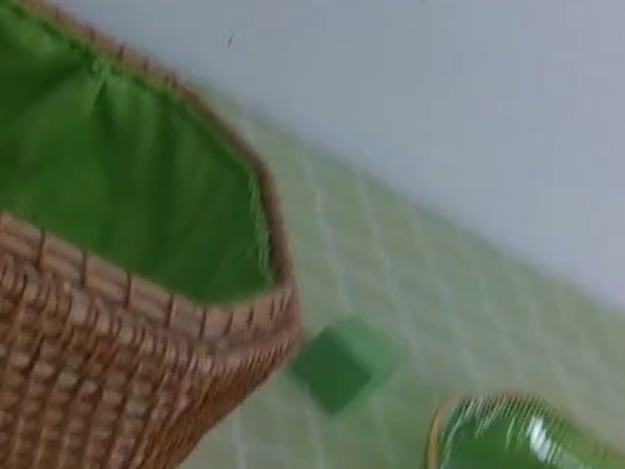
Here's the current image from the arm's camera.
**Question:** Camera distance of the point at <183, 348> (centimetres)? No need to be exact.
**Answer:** Approx. 37 cm.

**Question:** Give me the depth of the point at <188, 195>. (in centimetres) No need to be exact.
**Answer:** Approx. 48 cm.

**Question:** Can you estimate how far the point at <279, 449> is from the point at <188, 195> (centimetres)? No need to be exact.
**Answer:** Approx. 14 cm.

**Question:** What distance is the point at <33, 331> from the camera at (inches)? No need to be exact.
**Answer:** Approx. 14 in.

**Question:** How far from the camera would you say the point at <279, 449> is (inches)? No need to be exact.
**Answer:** Approx. 22 in.

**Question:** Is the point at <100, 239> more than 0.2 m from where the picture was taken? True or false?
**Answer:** True.

